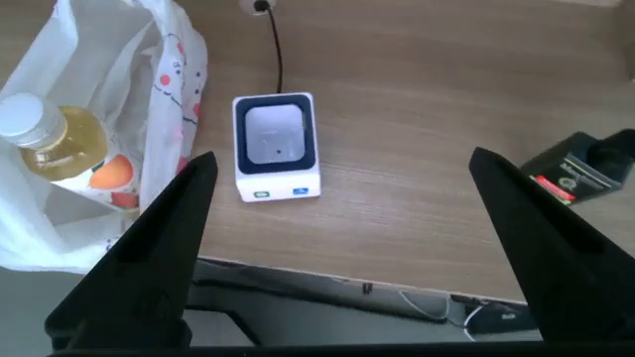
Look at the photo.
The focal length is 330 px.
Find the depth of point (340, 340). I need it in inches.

38.4 in

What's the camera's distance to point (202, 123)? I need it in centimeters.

41.6 cm

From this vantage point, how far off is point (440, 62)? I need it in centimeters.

45.0 cm

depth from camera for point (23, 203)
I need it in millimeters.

265 mm

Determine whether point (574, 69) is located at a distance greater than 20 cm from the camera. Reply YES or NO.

YES

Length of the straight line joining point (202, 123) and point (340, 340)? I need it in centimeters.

82.3 cm

